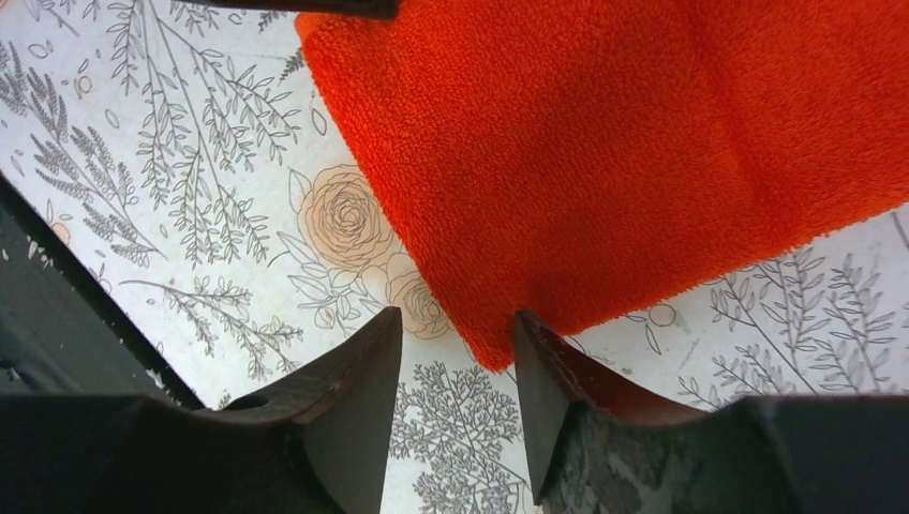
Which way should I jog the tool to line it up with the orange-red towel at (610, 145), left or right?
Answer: Right
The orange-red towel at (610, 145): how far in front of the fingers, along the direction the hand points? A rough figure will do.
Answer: 1 inch
